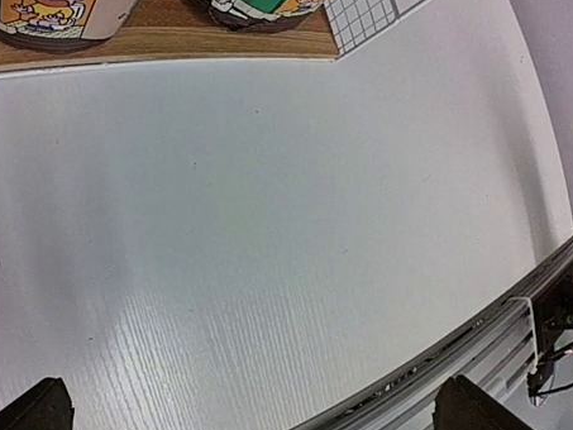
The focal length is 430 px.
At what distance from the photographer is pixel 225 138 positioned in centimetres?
27.8

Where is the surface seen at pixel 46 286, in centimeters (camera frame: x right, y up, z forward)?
(-12.9, -4.1, 20.6)

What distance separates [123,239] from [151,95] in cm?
9.2

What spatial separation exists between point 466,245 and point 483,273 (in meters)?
0.045

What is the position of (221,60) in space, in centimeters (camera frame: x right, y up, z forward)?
(-4.4, 10.7, 28.3)

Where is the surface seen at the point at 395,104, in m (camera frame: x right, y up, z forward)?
(0.100, 0.100, 0.377)

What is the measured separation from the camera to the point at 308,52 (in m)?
0.314

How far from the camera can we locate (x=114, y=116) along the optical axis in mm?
238

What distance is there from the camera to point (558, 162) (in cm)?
59.0

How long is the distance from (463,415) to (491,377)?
381 millimetres

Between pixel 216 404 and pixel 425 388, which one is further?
pixel 425 388

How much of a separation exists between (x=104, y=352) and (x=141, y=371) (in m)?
0.025

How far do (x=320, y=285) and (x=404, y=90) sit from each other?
0.206 metres

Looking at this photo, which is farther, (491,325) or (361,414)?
(491,325)

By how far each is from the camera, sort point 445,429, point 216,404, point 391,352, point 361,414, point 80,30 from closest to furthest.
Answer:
point 445,429, point 80,30, point 216,404, point 361,414, point 391,352

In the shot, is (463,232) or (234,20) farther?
(463,232)

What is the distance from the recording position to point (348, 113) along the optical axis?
0.342 meters

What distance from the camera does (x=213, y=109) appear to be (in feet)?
0.903

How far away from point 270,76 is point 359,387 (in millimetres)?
246

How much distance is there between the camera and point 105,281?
8.86 inches

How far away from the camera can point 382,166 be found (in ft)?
1.165

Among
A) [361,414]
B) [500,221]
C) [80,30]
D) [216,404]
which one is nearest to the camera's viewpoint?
[80,30]

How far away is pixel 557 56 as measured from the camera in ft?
1.945
